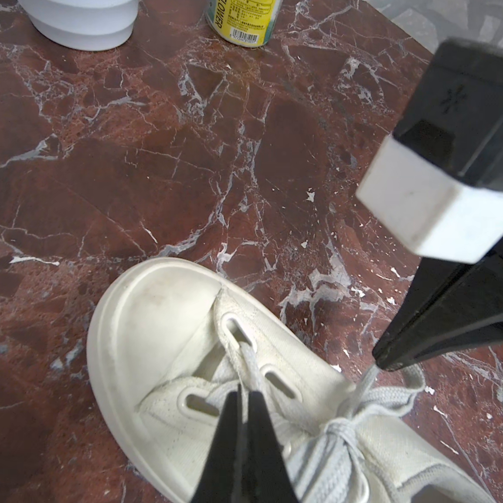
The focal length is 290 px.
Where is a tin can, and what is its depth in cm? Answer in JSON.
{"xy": [243, 10], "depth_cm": 31.2}
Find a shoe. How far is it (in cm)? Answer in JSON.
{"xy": [185, 339], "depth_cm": 14.5}
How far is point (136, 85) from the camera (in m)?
0.274
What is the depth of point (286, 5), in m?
0.414
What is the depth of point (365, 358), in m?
0.225
